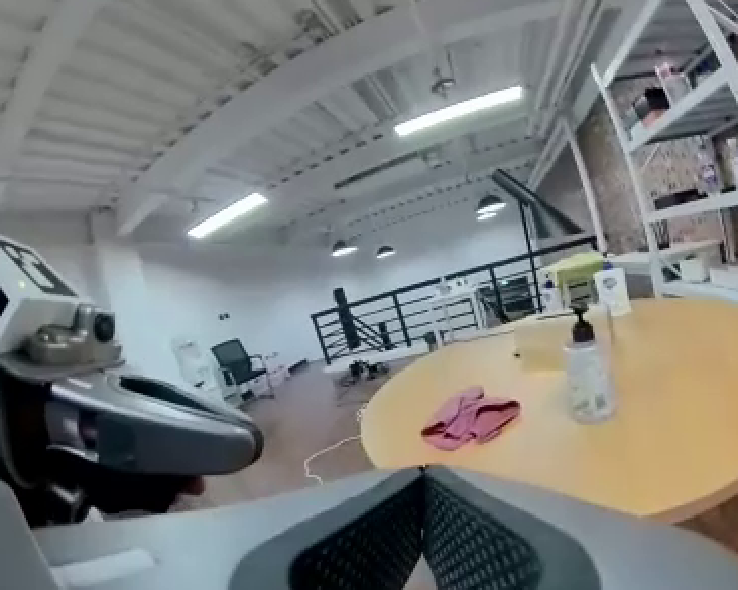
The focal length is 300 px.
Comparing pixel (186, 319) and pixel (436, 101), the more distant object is pixel (186, 319).
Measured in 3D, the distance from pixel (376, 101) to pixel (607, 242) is 10 ft.
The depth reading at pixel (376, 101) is 9 ft.
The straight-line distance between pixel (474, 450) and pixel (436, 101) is 11 ft.
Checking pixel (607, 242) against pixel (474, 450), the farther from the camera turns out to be pixel (607, 242).
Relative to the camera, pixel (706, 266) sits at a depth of 3 ft.
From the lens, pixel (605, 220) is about 9 ft away.
